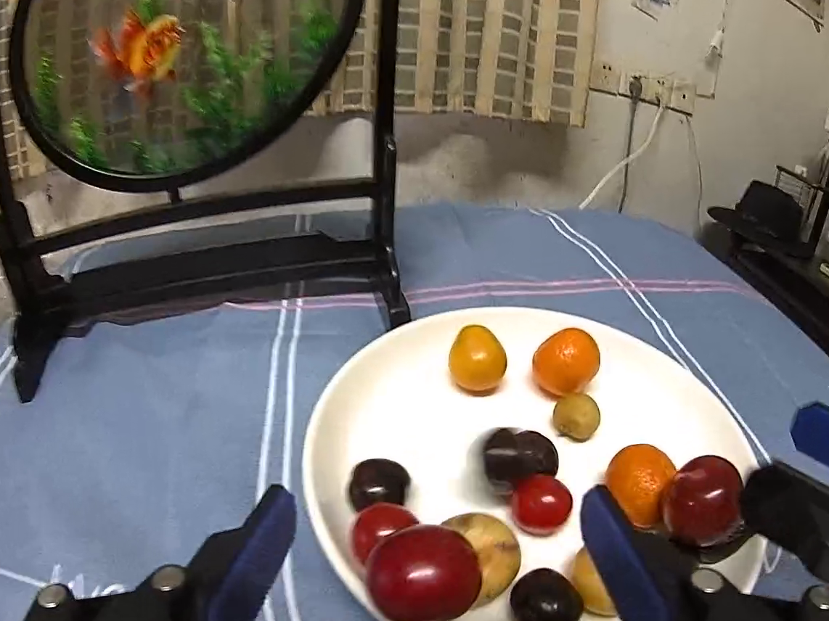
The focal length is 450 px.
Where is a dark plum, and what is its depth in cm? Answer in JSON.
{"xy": [520, 456], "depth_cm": 22.1}
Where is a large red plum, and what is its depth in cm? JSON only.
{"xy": [424, 585], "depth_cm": 13.4}
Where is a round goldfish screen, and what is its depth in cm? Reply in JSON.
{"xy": [183, 41], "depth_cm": 21.6}
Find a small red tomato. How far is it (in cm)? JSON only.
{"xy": [542, 506], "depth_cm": 19.8}
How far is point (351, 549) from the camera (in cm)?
17.0
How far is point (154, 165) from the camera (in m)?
0.267
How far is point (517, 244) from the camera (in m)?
0.458
